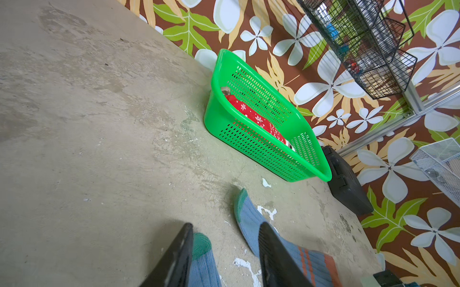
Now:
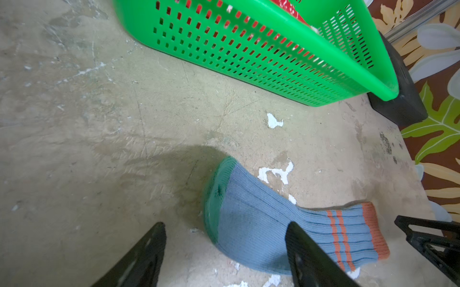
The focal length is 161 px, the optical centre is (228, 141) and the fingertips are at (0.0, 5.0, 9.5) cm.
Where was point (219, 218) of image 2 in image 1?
[240, 220]
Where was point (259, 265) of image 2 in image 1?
[257, 253]
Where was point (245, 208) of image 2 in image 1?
[250, 221]
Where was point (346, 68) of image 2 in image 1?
[301, 161]
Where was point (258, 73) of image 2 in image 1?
[260, 155]
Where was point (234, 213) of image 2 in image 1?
[245, 221]
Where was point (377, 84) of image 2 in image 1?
[316, 171]
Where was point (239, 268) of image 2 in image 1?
[246, 253]
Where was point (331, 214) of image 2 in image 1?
[300, 248]
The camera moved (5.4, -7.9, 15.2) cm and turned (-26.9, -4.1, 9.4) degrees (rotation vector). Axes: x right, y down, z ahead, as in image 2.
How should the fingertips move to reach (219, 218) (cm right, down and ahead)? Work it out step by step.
Match in image 1: (240, 220)
Lens distortion: small
Corrected for the turn = (240, 220) rotated by (26.9, 4.1, -9.4) degrees = (256, 136)
Parallax in y = 136 - 218 = -82 px
Pixels from centre = 136 - 141 = -5 px
Depth = (focal length · move down - pixels from centre · move ahead) / parallax = (161 · (-7.9) - (-5) · 15.2) / (-82) = (-1271.9 - (-76)) / (-82) = -1195.9 / (-82) = 14.6 cm
Right of the camera ≈ -0.8 cm
Down from the camera ≈ 6.5 cm
From the fingertips = (right, down, depth) - fingertips = (-0.8, 6.5, 14.6) - (0.0, 5.0, 9.5) = (-0.8, 1.5, 5.1) cm
Between the fingers? no
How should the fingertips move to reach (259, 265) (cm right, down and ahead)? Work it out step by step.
Match in image 1: (257, 253)
Lens distortion: small
Corrected for the turn = (257, 253) rotated by (26.9, 4.1, -9.4) degrees = (273, 159)
Parallax in y = 159 - 265 = -106 px
Pixels from centre = 159 - 141 = 18 px
Depth = (focal length · move down - pixels from centre · move ahead) / parallax = (161 · (-7.9) - 18 · 15.2) / (-106) = (-1271.9 - 273.6) / (-106) = -1545.5 / (-106) = 14.6 cm
Right of the camera ≈ 2.8 cm
Down from the camera ≈ 10.6 cm
From the fingertips = (right, down, depth) - fingertips = (2.8, 10.6, 14.6) - (0.0, 5.0, 9.5) = (2.8, 5.6, 5.1) cm
Between the fingers? no
